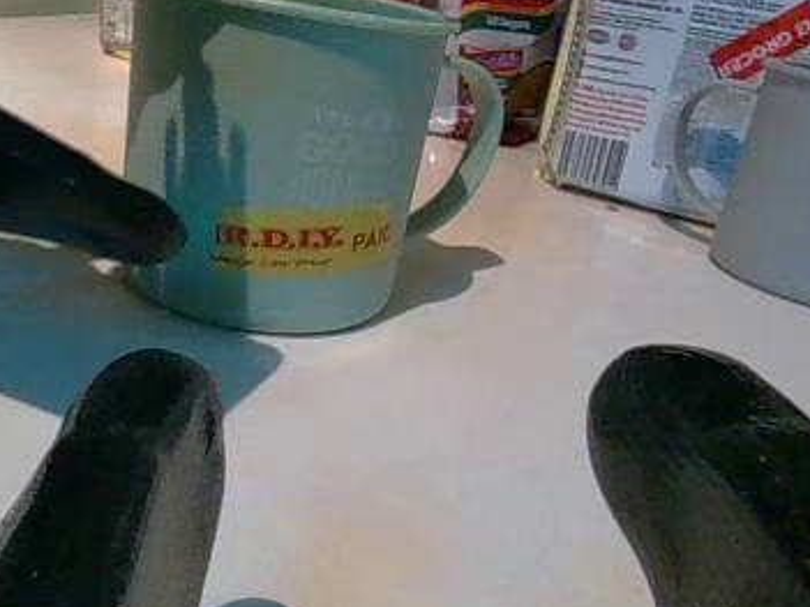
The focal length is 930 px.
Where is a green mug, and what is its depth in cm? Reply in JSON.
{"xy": [285, 153], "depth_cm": 21.4}
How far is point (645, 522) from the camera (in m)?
0.095
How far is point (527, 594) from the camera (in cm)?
15.7
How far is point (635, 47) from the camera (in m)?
0.415
